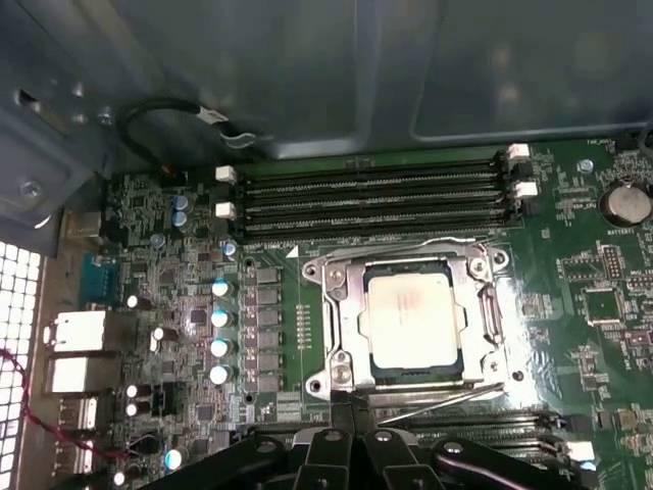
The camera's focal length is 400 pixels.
viewer distance to the thin lever at (449, 401): 18.3 cm.
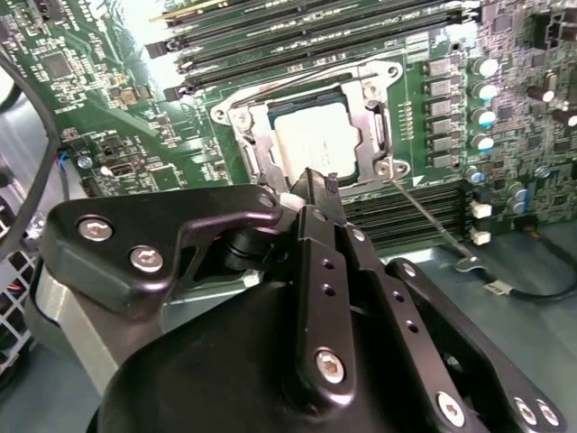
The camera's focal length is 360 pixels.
viewer distance to the thin locking lever at (433, 221): 22.7 cm.
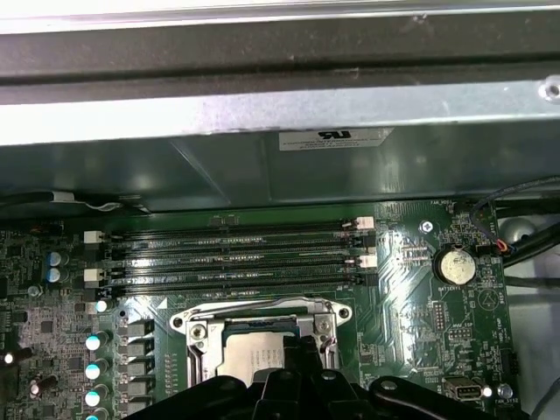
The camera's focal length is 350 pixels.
viewer distance to the coin battery at (454, 262): 19.5 cm.
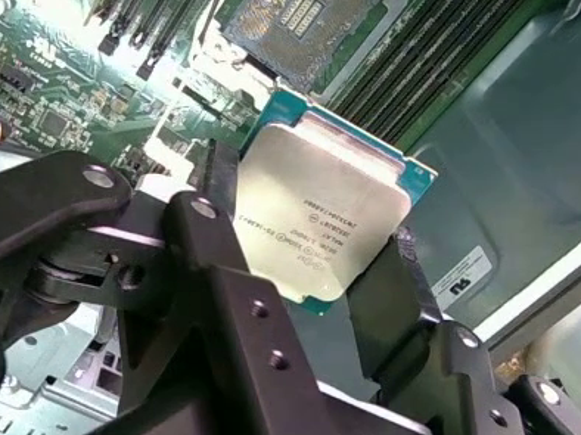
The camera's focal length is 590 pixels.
viewer distance to the cpu at (319, 218): 14.7 cm.
